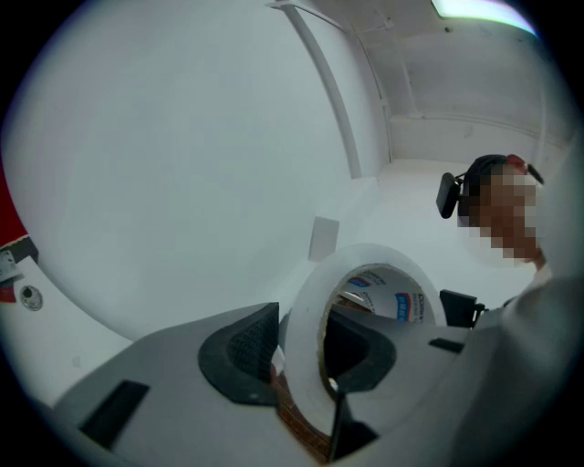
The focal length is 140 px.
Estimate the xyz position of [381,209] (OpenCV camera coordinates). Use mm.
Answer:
(635, -180, 866)

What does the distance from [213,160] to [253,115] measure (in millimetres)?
236

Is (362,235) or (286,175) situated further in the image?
(362,235)

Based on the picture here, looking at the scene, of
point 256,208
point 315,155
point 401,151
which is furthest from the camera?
point 401,151

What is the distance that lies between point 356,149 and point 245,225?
88.3 centimetres

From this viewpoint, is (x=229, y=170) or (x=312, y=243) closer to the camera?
(x=229, y=170)

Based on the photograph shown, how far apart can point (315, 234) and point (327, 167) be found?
399 millimetres

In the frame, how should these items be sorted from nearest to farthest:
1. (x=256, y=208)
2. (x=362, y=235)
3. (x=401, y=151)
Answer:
(x=256, y=208) → (x=362, y=235) → (x=401, y=151)

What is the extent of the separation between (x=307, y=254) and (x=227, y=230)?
1.486 ft

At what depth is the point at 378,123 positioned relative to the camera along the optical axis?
103.2cm

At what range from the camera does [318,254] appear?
0.712 metres

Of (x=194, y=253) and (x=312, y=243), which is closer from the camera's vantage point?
(x=194, y=253)

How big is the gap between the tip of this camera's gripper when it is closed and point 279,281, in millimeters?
570

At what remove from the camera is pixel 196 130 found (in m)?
0.306

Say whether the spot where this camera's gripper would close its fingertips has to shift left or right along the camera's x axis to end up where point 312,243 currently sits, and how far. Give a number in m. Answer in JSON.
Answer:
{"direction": "right", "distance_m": 0.101}

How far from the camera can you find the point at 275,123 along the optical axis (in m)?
0.472

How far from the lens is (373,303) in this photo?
0.118 meters

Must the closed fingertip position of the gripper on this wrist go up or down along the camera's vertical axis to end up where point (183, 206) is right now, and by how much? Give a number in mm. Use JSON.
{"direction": "up", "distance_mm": 136}

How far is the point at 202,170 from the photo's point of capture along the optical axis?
1.151 ft

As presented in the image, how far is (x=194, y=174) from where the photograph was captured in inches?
13.36

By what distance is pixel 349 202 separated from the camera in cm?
70.6

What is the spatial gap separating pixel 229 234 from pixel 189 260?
15.6 cm

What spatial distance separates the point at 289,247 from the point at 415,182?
1.243 m

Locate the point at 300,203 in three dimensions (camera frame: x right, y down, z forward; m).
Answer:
(0.040, -0.149, 0.650)

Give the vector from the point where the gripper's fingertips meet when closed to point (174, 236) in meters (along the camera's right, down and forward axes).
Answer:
(-0.353, -0.048, 0.222)

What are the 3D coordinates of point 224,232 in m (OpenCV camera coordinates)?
(-0.228, -0.009, 0.438)

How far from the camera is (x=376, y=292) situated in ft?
0.375
